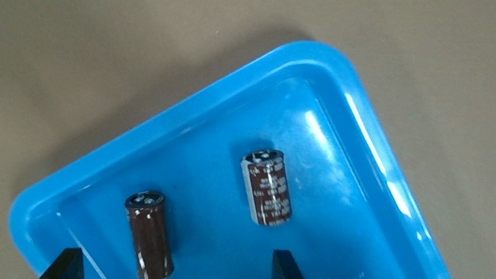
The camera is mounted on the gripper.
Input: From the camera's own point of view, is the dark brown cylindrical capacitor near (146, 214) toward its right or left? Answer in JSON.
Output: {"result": "left"}
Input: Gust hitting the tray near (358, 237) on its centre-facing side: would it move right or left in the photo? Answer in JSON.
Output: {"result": "right"}
